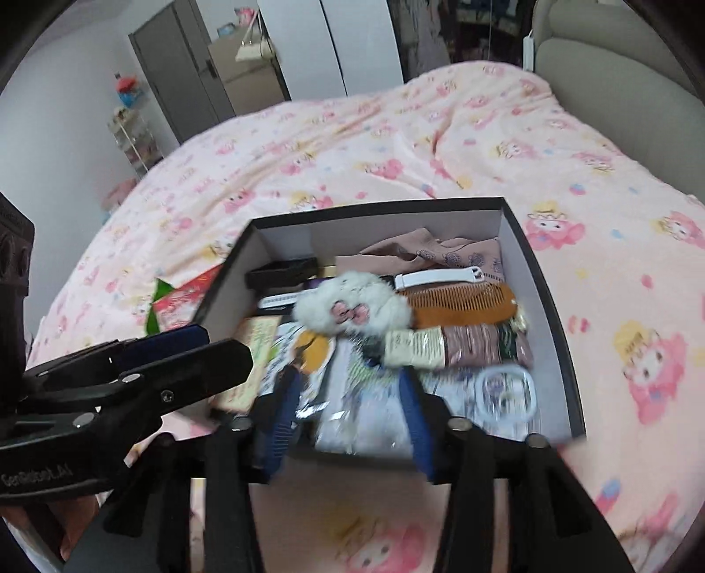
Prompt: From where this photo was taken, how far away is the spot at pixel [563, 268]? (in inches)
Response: 9.0 inches

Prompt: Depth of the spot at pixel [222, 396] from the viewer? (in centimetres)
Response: 22.8 centimetres

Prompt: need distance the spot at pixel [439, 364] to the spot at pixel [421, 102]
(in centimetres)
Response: 81.4 centimetres

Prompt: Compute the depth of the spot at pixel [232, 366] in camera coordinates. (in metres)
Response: 0.094 metres

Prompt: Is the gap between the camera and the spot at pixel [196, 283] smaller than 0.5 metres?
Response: yes

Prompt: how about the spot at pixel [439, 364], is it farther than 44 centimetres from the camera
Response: no

